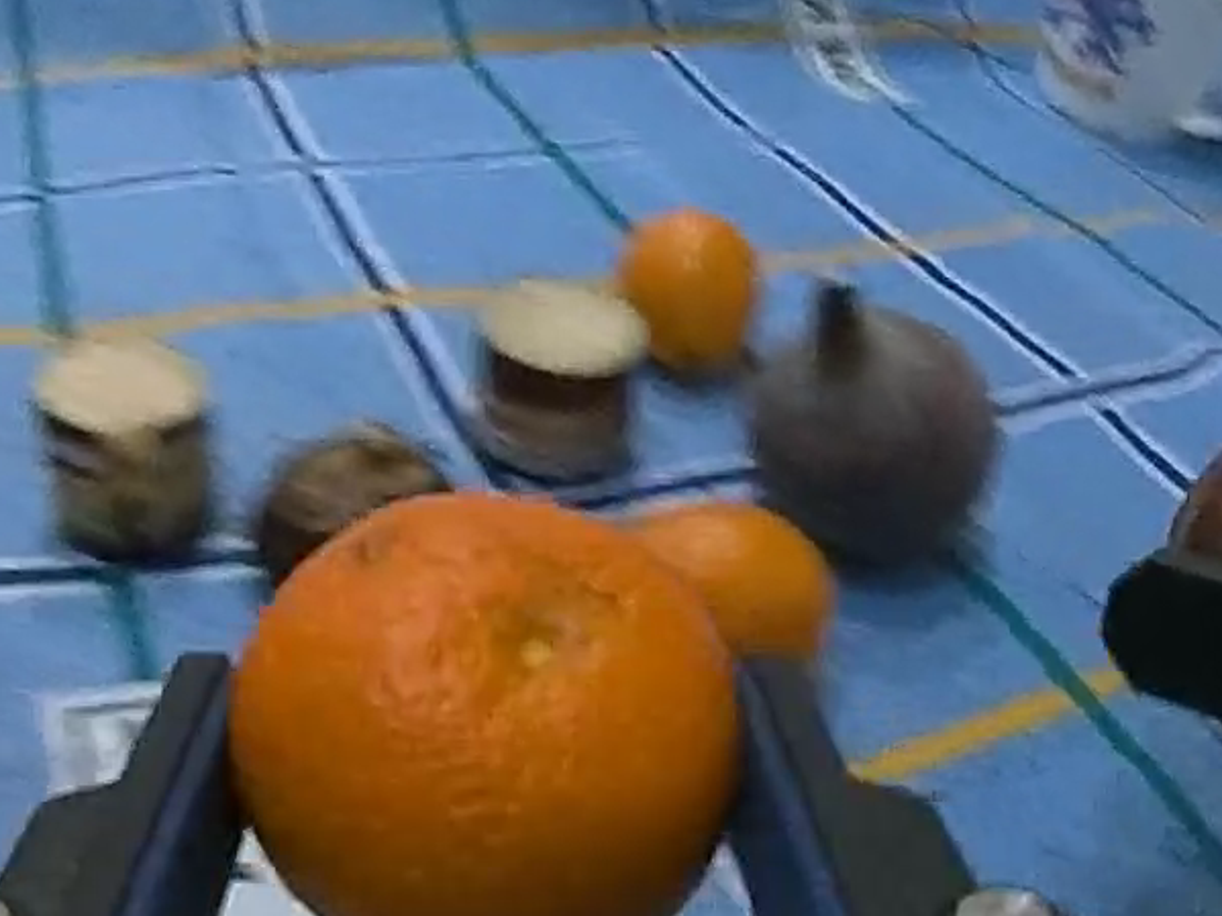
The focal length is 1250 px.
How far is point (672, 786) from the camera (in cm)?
9.8
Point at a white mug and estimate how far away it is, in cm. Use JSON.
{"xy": [1159, 37], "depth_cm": 43.7}
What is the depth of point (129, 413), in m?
0.217
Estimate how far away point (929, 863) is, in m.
0.084
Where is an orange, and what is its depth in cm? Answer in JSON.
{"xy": [480, 719], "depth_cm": 9.6}
